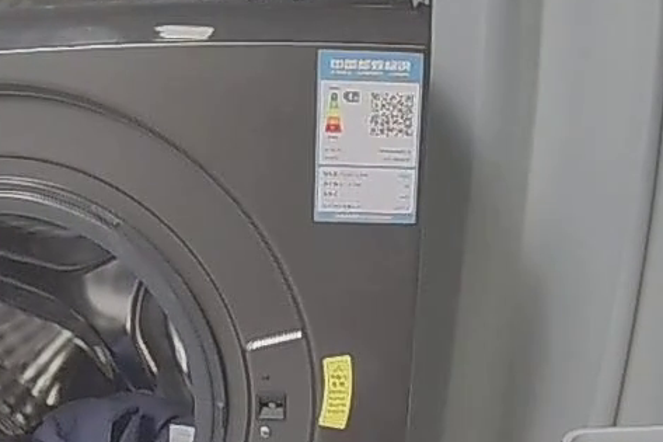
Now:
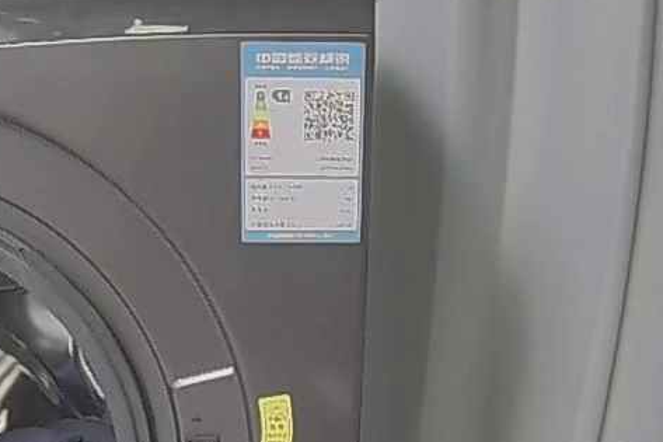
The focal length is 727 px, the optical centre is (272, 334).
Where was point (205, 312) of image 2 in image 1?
[278, 281]
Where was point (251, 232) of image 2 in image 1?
[322, 212]
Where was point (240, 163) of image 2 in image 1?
[314, 153]
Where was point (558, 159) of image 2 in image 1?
[577, 160]
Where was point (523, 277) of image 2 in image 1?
[542, 270]
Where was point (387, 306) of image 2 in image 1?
[415, 295]
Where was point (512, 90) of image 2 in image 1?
[534, 95]
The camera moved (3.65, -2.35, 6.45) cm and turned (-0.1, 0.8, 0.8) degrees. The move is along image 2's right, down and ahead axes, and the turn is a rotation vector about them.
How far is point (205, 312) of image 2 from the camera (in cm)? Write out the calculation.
Same point in image 1: (278, 281)
Lens distortion: small
Corrected for the turn = (278, 281) rotated by (0.1, -0.8, -0.8) degrees = (267, 280)
Disparity in x = 267 − 205 = 62 px
Pixels from centre = 267 − 272 = -5 px
Depth = (focal length × move right − pixels from centre × move ahead) / disparity = (727 × 3.65 − (-5) × 6.45) / 62 = (2653.55 − (-32.25)) / 62 = 2685.8 / 62 = 43.3 cm
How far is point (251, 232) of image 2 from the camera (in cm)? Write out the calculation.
Same point in image 1: (322, 212)
Lens distortion: small
Corrected for the turn = (322, 212) rotated by (0.1, -0.8, -0.8) degrees = (310, 210)
Disparity in x = 310 − 251 = 59 px
Pixels from centre = 310 − 272 = 38 px
Depth = (focal length × move right − pixels from centre × move ahead) / disparity = (727 × 3.65 − 38 × 6.45) / 59 = (2653.55 − 245.1) / 59 = 2408.45 / 59 = 40.8 cm
